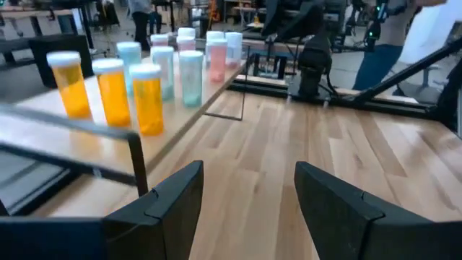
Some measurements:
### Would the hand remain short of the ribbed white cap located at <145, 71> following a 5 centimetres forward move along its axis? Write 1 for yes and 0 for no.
1

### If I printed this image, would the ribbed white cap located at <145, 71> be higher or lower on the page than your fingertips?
higher

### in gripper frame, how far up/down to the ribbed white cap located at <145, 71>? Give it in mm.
up: 36

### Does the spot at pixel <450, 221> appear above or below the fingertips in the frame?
below

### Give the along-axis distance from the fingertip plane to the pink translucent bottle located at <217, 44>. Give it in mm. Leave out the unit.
276

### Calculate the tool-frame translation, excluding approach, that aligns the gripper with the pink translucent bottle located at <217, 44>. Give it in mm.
left: 33 and up: 59

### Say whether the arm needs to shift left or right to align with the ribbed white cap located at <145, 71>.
left

